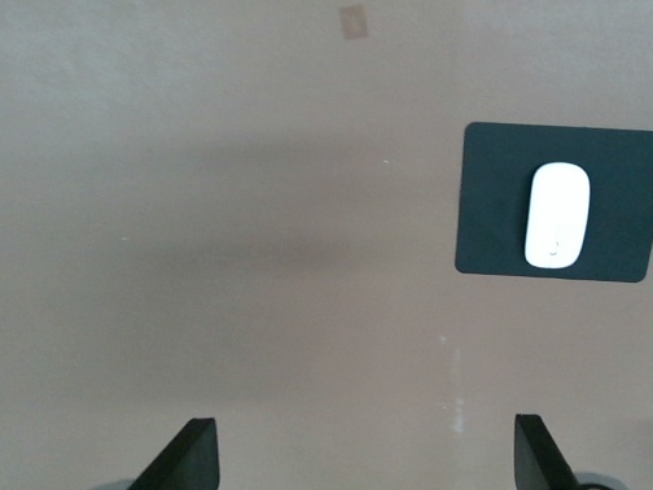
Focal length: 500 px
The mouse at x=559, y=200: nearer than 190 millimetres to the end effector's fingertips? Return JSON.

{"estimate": false}

